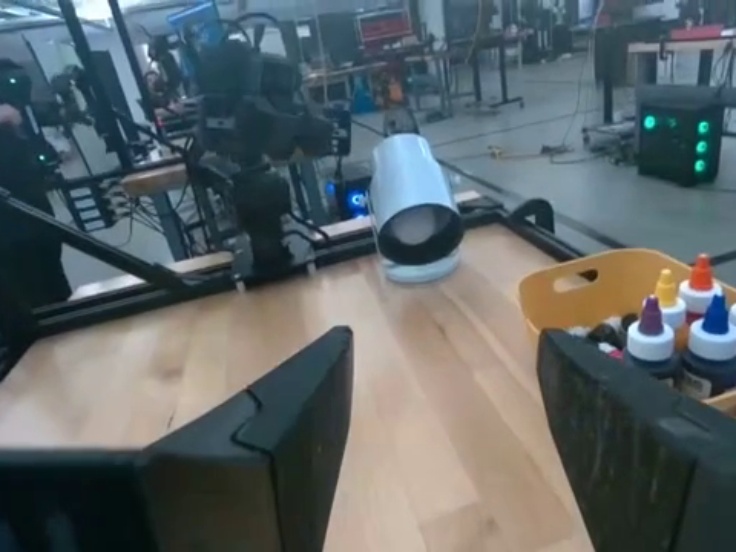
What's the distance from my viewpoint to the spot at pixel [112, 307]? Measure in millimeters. 744 mm
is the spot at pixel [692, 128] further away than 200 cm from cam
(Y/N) Y
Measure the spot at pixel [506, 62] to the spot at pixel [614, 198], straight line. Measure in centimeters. 244.6 cm
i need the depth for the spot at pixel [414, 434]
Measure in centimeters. 41.2 cm
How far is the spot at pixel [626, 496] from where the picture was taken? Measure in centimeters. 7.2 cm
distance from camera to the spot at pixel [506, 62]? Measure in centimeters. 497.5 cm
